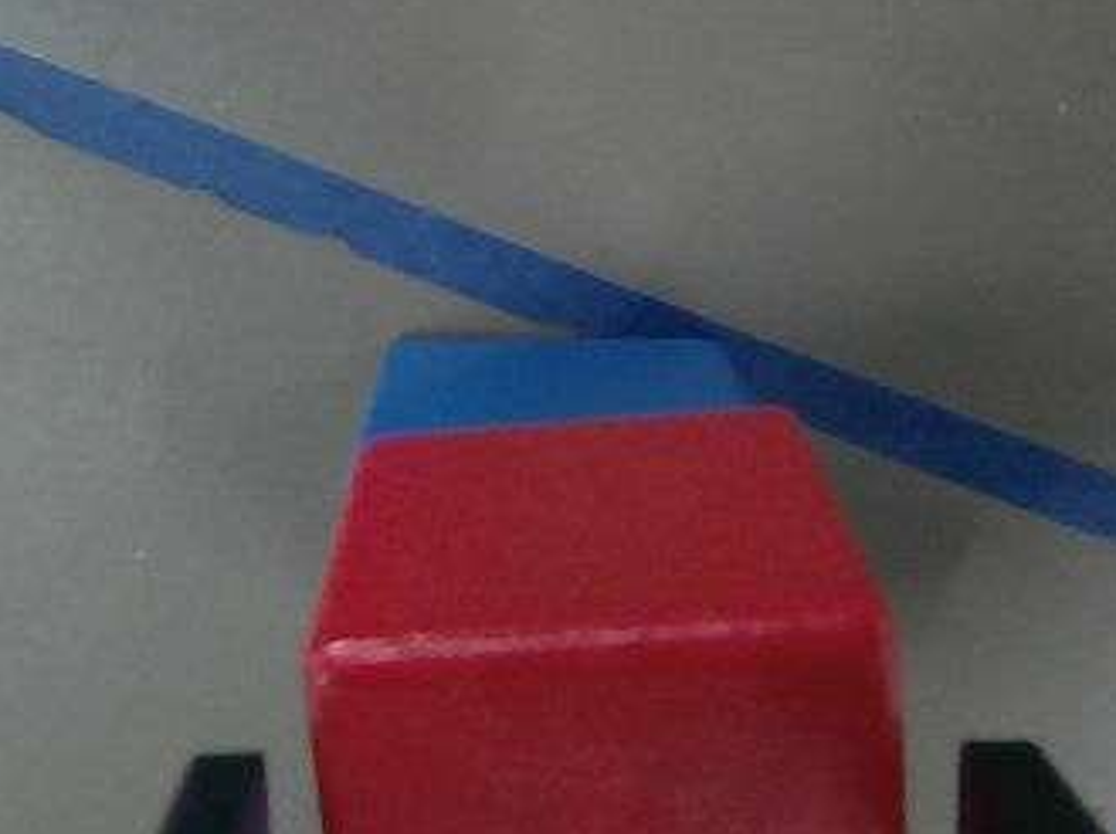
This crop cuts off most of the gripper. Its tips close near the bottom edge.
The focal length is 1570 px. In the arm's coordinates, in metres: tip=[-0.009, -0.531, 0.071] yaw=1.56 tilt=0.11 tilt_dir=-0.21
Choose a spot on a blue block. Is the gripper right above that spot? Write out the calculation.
Blue block: pixel (442, 384)
Where the gripper would land: (611, 829)
Error right in the image ≈ -0.019 m
Error up in the image ≈ 0.032 m
Image right, in the arm's axes = (cos(yaw), sin(yaw)) = (cos(1.56), sin(1.56)) = (0.011, 1.000)
Image up, in the arm's axes = (-sin(yaw), cos(yaw)) = (-1.000, 0.011)
Move = error right × image right + error up × image up = -0.019 × (0.011, 1.000) + 0.032 × (-1.000, 0.011) = (-0.032, -0.019) m
Goal = tip + move = (-0.009, -0.531) + (-0.032, -0.019) = (-0.041, -0.550) m
Length of the move = √((-0.032)² + (-0.019)²) = 0.037 m
Lined up (within 0.02 m)? 0.037 ≥ 0.02, so no
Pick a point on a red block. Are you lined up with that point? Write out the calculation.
Red block: pixel (608, 700)
Where the gripper would land: (611, 829)
Error right in the image ≈ -0.001 m
Error up in the image ≈ 0.026 m
Image right, in the arm's axes = (cos(yaw), sin(yaw)) = (cos(1.56), sin(1.56)) = (0.011, 1.000)
Image up, in the arm's axes = (-sin(yaw), cos(yaw)) = (-1.000, 0.011)
Move = error right × image right + error up × image up = -0.001 × (0.011, 1.000) + 0.026 × (-1.000, 0.011) = (-0.026, -0.001) m
Goal = tip + move = (-0.009, -0.531) + (-0.026, -0.001) = (-0.035, -0.532) m
Length of the move = √((-0.026)² + (-0.001)²) = 0.026 m
Lined up (within 0.02 m)? 0.026 ≥ 0.02, so no
